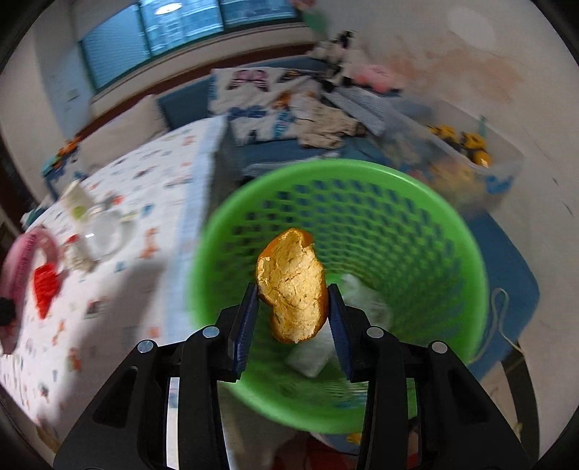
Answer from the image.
Pixel (312, 398) vs the green basket near (339, 202): is the first one farther from the camera? Return a boolean.
Answer: False
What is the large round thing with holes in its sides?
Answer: It is a plastic basket.
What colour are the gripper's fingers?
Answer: Black
Is pixel (363, 315) nearer the camera than pixel (279, 205), or is it the reverse?
Answer: Pretty sure it's pixel (363, 315).
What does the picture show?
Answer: A black gripper holds a small brown, wrinkled object over a round basket, beside a table with a patterned cloth and a cluttered sofa.
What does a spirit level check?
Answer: It checks whether a surface is perfectly horizontal or vertical.
Estimate the depth separation of pixel (279, 216) relative to the point near (291, 286). (Unit: centimetres)
Answer: My estimate is 16.4 cm.
